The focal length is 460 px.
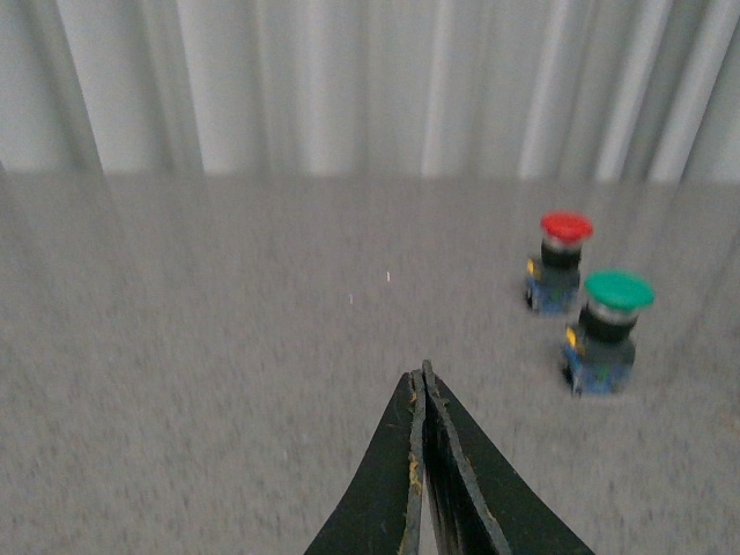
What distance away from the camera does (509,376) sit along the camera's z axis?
0.311 m

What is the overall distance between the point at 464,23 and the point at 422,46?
0.058 metres

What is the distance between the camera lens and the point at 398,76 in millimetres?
624

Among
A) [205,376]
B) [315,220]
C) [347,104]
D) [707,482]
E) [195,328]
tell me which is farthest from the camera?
[347,104]

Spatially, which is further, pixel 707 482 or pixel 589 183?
pixel 589 183

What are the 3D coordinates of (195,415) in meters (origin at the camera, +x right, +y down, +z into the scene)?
(-0.105, 0.080, 0.279)

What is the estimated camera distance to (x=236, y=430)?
26.9 cm

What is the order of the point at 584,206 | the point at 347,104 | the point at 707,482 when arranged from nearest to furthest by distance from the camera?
1. the point at 707,482
2. the point at 584,206
3. the point at 347,104

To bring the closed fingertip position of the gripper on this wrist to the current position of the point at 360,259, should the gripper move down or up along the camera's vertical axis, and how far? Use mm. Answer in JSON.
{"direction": "up", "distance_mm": 46}

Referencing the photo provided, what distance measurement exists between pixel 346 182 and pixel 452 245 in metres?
0.245

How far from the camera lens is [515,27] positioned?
0.592 metres

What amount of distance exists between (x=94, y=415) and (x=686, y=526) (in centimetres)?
32.7

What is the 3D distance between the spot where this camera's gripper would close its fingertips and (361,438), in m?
0.177

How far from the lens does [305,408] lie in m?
0.284

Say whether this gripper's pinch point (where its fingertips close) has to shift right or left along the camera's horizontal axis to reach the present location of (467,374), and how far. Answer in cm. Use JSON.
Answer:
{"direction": "right", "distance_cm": 5.8}

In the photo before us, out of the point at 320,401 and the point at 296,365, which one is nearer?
the point at 320,401

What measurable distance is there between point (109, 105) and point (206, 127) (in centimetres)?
13.4

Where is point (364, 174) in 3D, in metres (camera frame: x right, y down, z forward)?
(-0.007, -0.166, 0.695)

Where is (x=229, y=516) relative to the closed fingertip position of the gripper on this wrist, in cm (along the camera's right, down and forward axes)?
(-7.7, 9.2, 12.1)

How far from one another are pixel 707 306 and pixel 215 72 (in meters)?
0.619

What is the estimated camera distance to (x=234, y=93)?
2.076 feet

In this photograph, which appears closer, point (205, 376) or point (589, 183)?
point (205, 376)

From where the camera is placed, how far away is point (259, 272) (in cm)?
43.2

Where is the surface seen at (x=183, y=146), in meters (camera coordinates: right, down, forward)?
(-0.278, -0.206, 0.686)

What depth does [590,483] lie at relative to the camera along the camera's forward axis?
0.241m

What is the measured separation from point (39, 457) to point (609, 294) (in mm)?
335

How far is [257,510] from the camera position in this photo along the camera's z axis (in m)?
0.226
